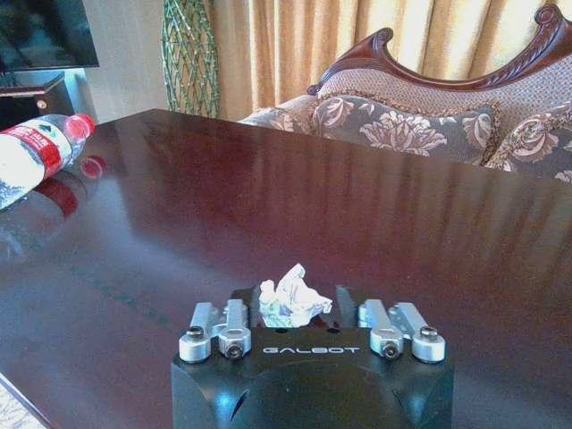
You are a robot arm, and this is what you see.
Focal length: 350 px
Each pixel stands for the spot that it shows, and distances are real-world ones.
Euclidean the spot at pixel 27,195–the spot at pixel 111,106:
238 cm
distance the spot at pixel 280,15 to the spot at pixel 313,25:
22 cm
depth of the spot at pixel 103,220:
34 cm
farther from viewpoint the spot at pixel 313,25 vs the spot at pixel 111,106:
the spot at pixel 111,106
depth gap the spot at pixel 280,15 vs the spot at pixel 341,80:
58 cm
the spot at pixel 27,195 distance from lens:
38 cm
